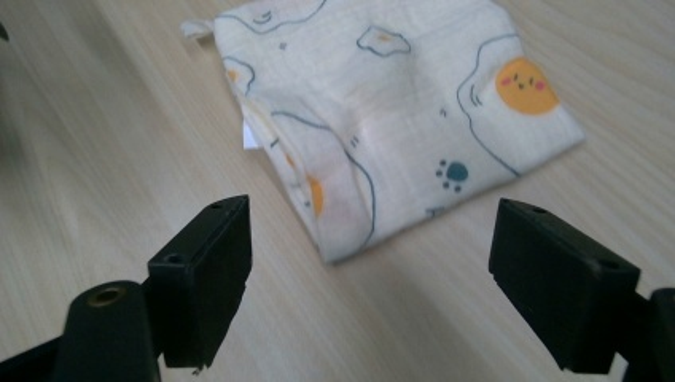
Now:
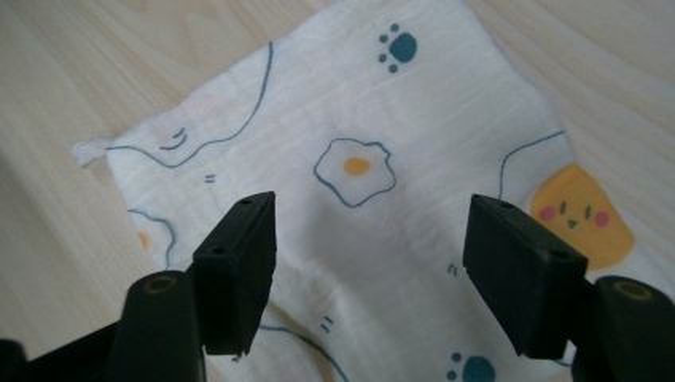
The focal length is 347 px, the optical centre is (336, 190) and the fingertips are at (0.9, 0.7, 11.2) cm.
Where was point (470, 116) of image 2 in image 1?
[459, 23]
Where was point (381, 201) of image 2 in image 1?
[401, 58]
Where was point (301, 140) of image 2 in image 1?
[349, 27]
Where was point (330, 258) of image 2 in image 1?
[363, 92]
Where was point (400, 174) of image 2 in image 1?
[413, 48]
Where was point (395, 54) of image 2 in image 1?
out of view
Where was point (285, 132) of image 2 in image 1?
[339, 22]
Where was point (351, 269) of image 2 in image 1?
[376, 101]
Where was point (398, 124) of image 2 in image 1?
[413, 26]
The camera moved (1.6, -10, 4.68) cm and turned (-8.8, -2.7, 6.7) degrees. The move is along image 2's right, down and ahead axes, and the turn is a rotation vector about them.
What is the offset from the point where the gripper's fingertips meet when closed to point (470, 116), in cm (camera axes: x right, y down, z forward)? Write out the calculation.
In image 1: (459, 23)
Lens distortion: small
Without the rotation = (459, 23) rotated by (8.8, 2.7, -6.7) degrees = (465, -69)
Shift in y = -69 − 116 = -185 px
Pixels from centre = -69 − 190 = -259 px
Depth = (focal length × move down − pixels from centre × move ahead) / shift = (347 × (-10) − (-259) × 4.68) / (-185) = (-3470 − (-1212.12)) / (-185) = -2257.88 / (-185) = 12.2 cm
Right of the camera = (x − centre x) × depth / focal length = (470 − 336) × 12.2 / 347 = 4.7 cm
Down from the camera = (y − centre y) × depth / focal length = (116 − 190) × 12.2 / 347 = -2.6 cm
From the fingertips = (right, down, depth) − fingertips = (4.7, -2.6, 12.2) − (0.9, 0.7, 11.2) = (3.8, -3.3, 1.0) cm
Between the fingers? no
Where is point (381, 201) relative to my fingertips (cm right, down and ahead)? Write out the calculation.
In image 1: (401, 58)
Lens distortion: small
Without the rotation = (401, 58) rotated by (8.8, 2.7, -6.7) degrees = (403, -17)
Shift in y = -17 − 201 = -218 px
Pixels from centre = -17 − 190 = -207 px
Depth = (focal length × move down − pixels from centre × move ahead) / shift = (347 × (-10) − (-207) × 4.68) / (-218) = (-3470 − (-968.76)) / (-218) = -2501.24 / (-218) = 11.5 cm
Right of the camera = (x − centre x) × depth / focal length = (381 − 336) × 11.5 / 347 = 1.5 cm
Down from the camera = (y − centre y) × depth / focal length = (201 − 190) × 11.5 / 347 = 0.4 cm
From the fingertips = (right, down, depth) − fingertips = (1.5, 0.4, 11.5) − (0.9, 0.7, 11.2) = (0.6, -0.3, 0.3) cm
Between the fingers? yes
